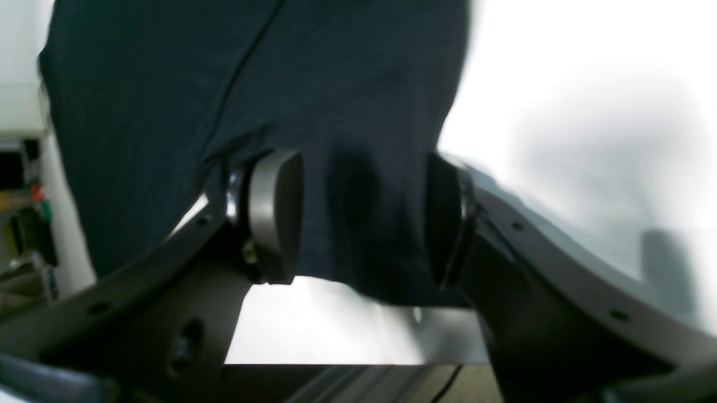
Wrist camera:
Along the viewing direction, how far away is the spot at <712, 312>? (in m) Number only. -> 0.091
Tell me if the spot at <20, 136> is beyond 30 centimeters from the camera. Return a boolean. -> True
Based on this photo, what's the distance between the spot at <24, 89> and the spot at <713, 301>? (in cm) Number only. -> 88.0
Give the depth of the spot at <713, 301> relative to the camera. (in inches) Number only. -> 3.6
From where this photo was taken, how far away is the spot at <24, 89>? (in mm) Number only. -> 546
